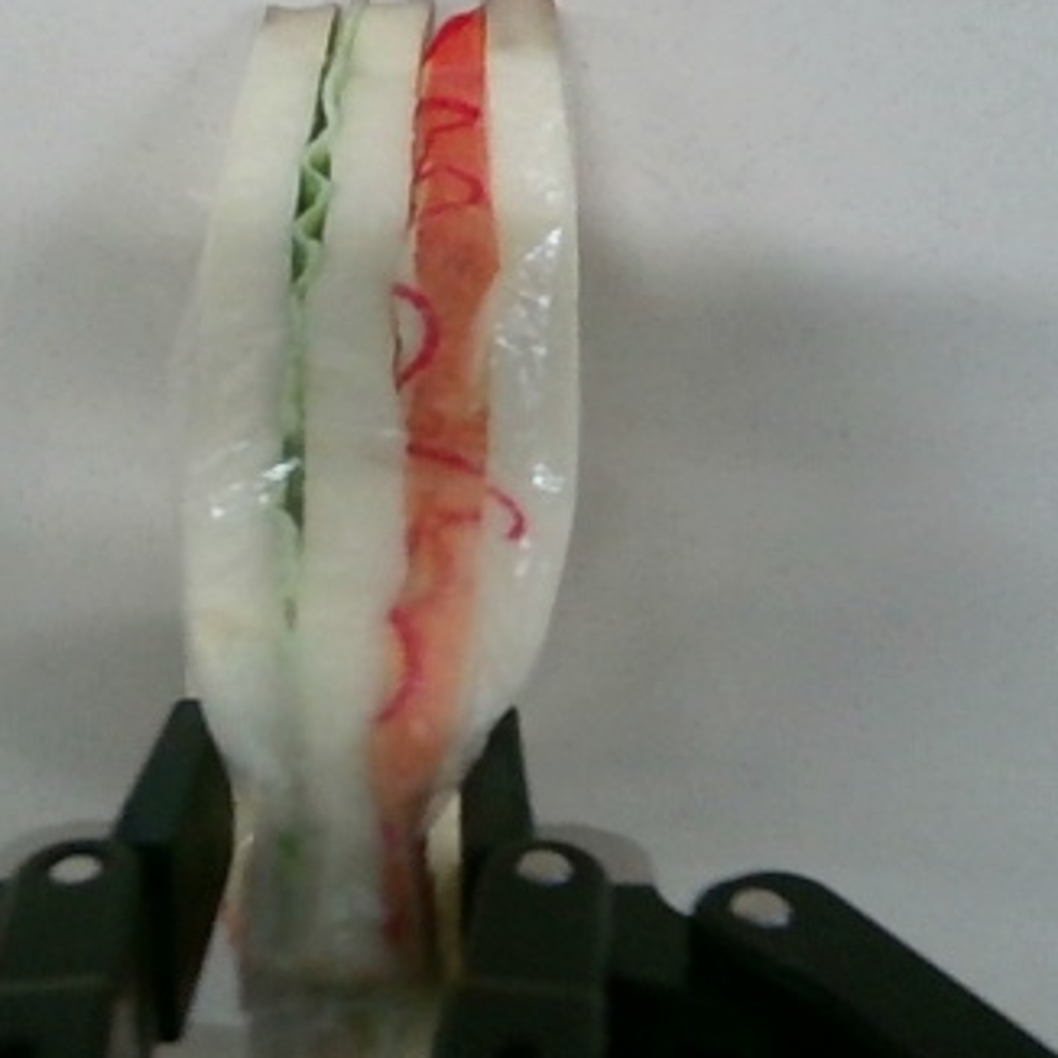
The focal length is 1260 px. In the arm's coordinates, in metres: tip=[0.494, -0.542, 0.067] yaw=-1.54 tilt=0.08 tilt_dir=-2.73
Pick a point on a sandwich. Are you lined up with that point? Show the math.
Sandwich: at (387, 413)
Where the gripper would land: (350, 767)
Error right in the image ≈ 0.007 m
Error up in the image ≈ 0.051 m
Image right, in the arm's axes = (cos(yaw), sin(yaw)) = (cos(-1.54), sin(-1.54)) = (0.031, -1.000)
Image up, in the arm's axes = (-sin(yaw), cos(yaw)) = (1.000, 0.031)
Move = error right × image right + error up × image up = 0.007 × (0.031, -1.000) + 0.051 × (1.000, 0.031) = (0.051, -0.005) m
Goal = tip + move = (0.494, -0.542) + (0.051, -0.005) = (0.545, -0.547) m
Length of the move = √(0.051² + (-0.005)²) = 0.051 m
Lined up (within 0.02 m)? 0.051 ≥ 0.02, so no
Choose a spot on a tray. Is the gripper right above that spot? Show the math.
Tray: at (955, 219)
Where the gripper would land: (350, 767)
Error right in the image ≈ 0.102 m
Error up in the image ≈ 0.062 m
Image right, in the arm's axes = (cos(yaw), sin(yaw)) = (cos(-1.54), sin(-1.54)) = (0.031, -1.000)
Image up, in the arm's axes = (-sin(yaw), cos(yaw)) = (1.000, 0.031)
Move = error right × image right + error up × image up = 0.102 × (0.031, -1.000) + 0.062 × (1.000, 0.031) = (0.065, -0.100) m
Goal = tip + move = (0.494, -0.542) + (0.065, -0.100) = (0.559, -0.642) m
Length of the move = √(0.065² + (-0.100)²) = 0.119 m
Lined up (within 0.02 m)? 0.119 ≥ 0.02, so no
